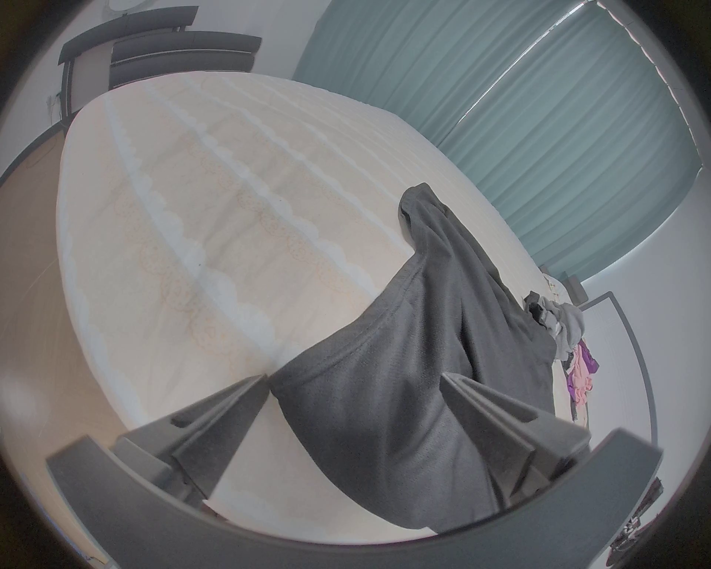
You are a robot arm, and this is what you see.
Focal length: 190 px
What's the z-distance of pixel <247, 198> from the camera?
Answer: Approximately 12.5 cm
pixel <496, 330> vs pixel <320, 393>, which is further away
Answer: Pixel <496, 330>
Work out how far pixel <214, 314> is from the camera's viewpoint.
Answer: Approximately 8.3 cm
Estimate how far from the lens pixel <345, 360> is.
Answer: Approximately 10.3 cm
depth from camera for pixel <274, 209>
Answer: Approximately 13.3 cm
